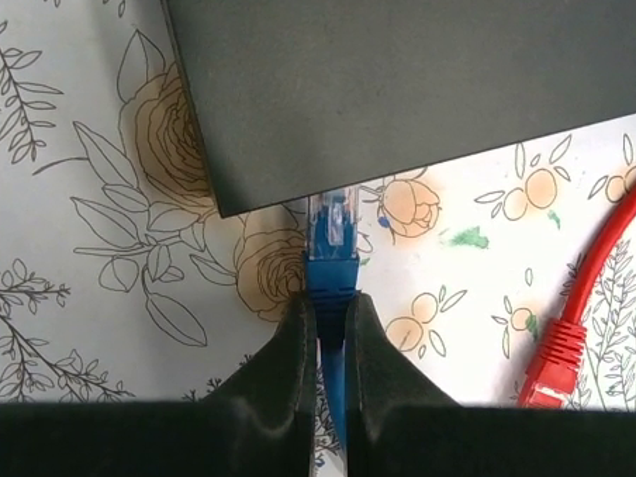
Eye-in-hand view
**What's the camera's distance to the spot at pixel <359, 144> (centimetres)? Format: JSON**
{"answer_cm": 11.9}

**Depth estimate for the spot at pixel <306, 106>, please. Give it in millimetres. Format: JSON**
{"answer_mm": 114}

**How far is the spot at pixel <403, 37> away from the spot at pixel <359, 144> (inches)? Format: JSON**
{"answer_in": 0.9}

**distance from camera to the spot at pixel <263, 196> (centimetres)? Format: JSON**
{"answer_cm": 11.8}

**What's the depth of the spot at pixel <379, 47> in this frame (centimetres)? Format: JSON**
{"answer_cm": 11.4}

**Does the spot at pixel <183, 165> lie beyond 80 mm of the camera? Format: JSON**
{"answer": true}

